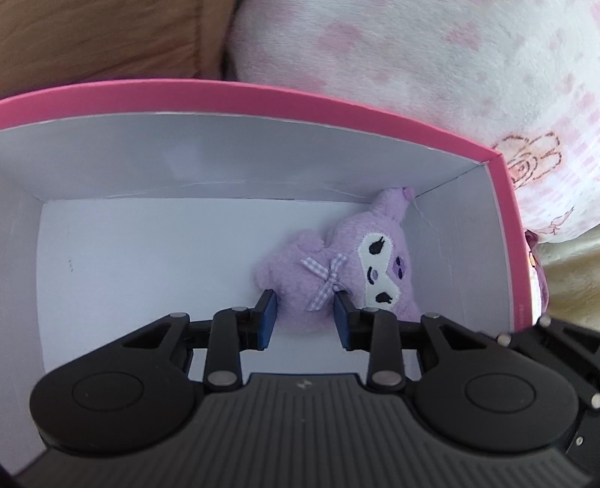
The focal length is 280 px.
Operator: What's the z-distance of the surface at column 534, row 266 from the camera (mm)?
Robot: 306 mm
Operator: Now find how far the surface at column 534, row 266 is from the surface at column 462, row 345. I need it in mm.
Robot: 373 mm
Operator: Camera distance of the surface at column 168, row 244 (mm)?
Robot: 154 mm
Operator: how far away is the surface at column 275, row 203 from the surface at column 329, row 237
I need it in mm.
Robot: 41 mm
